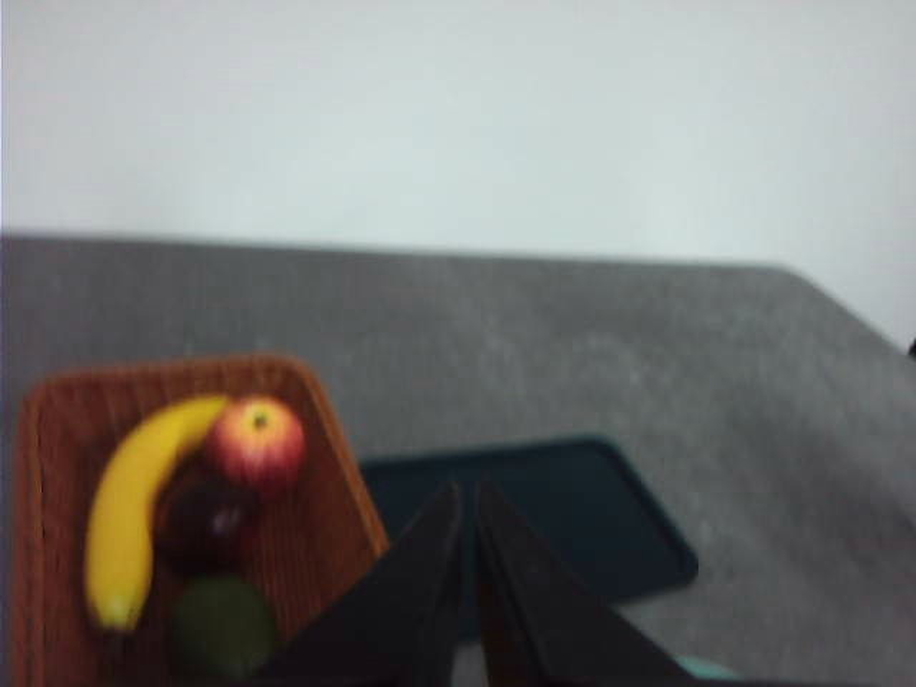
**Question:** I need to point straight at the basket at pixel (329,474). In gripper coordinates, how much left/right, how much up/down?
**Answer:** It's 9.8 centimetres to the left and 17.5 centimetres down in the gripper's frame.

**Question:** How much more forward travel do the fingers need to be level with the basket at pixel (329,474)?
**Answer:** That'd be 29.1 centimetres.

